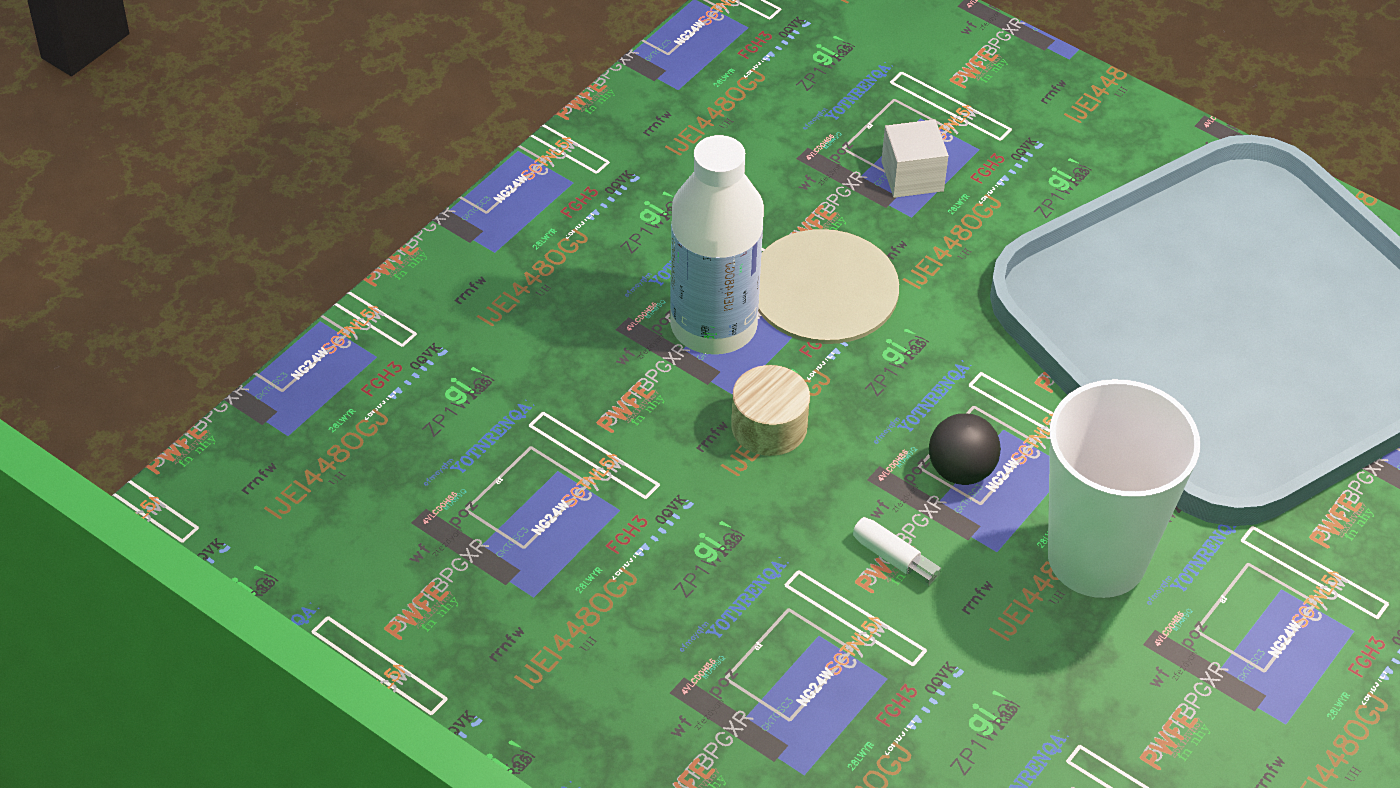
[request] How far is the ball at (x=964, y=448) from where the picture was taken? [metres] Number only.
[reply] 1.53
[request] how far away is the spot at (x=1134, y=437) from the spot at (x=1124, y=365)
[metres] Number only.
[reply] 0.14
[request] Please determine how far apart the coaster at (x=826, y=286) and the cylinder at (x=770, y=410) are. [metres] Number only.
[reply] 0.13
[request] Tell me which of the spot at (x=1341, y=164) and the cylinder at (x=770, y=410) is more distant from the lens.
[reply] spot at (x=1341, y=164)
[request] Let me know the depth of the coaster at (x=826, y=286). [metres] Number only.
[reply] 1.65
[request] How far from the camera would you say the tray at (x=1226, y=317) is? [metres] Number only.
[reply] 1.65
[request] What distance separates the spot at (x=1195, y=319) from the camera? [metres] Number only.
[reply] 1.64
